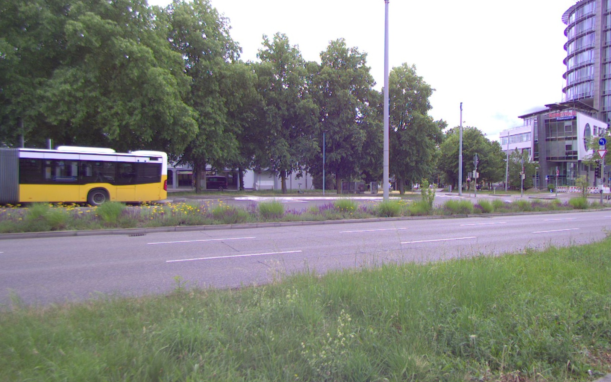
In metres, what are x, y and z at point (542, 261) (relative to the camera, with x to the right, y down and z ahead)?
(3.91, 1.12, 5.92)

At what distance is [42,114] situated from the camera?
23700 millimetres

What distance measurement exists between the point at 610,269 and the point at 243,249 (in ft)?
22.1

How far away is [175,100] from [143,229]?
13.7 metres

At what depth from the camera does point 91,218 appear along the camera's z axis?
12.7 m

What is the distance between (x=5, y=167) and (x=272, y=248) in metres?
17.3

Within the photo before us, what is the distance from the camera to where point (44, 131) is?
78.7 feet

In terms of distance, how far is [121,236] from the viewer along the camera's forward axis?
11260 millimetres

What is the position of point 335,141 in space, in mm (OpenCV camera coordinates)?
(3323, -5163, 39696)

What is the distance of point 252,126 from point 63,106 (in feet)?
54.1

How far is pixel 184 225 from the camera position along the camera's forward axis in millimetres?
13626

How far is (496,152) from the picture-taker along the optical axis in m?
68.9

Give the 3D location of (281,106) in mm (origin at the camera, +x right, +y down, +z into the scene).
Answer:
(-2150, -7376, 33666)

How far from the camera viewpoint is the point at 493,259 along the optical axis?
5.64m

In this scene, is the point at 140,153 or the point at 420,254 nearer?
the point at 420,254

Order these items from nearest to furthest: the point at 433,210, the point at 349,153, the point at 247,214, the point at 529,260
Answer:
the point at 529,260, the point at 247,214, the point at 433,210, the point at 349,153

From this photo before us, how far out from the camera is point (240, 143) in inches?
1353

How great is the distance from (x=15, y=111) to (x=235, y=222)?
17.2m

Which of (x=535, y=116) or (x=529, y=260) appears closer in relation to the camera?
(x=529, y=260)

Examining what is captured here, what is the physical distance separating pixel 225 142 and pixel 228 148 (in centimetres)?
53

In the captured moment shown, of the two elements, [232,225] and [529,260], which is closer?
[529,260]

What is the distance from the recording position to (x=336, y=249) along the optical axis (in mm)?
8635

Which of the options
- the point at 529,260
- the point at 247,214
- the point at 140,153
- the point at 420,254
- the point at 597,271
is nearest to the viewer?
the point at 597,271
